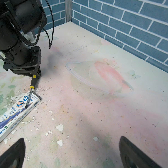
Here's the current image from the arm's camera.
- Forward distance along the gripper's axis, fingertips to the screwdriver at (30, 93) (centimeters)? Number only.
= 20.4
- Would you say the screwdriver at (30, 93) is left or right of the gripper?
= left
